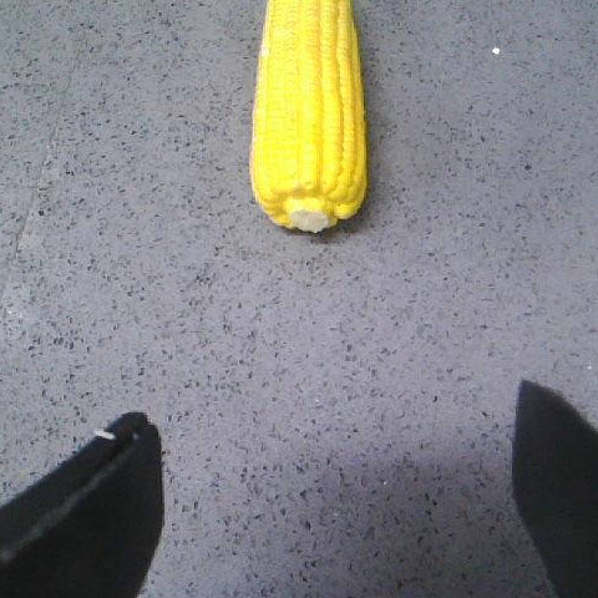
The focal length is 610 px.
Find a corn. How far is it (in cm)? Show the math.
Pixel: (310, 140)
Edges: (254, 116), (363, 116)
Apparent size = 363 − 254 = 109 px
Physical size ≈ 4.8 cm
Distance from the camera = focal length × physical size ÷ apparent size = 610 × 4.8 ÷ 109 = 26.9 cm
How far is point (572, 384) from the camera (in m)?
0.26
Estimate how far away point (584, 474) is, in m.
0.09
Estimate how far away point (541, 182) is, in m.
0.31
